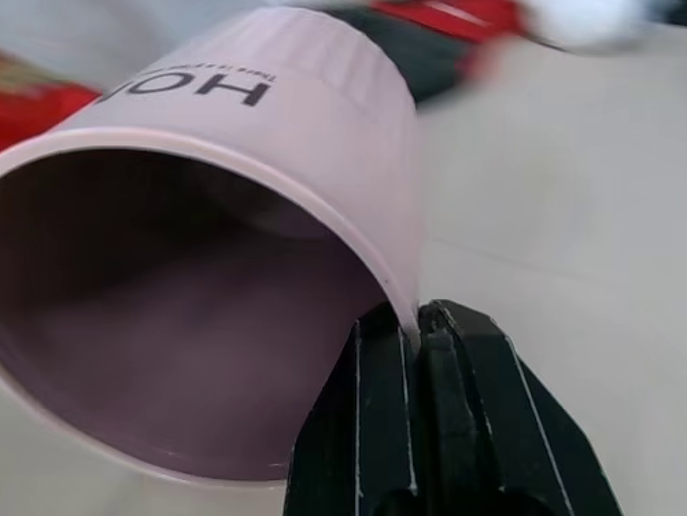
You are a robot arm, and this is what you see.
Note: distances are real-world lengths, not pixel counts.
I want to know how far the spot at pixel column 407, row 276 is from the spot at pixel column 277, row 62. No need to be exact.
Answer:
about 2 inches
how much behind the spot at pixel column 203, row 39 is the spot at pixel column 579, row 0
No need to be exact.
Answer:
about 11 inches
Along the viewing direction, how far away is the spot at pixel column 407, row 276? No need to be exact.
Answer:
about 3 inches
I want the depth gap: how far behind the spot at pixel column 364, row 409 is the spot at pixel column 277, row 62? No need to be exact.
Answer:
about 2 inches
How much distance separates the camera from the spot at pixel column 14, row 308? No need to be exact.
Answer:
about 4 inches
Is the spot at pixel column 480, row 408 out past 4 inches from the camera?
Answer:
no
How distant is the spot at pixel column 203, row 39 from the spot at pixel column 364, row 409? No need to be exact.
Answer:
about 4 inches
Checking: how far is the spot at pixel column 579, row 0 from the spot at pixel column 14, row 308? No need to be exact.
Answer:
about 17 inches
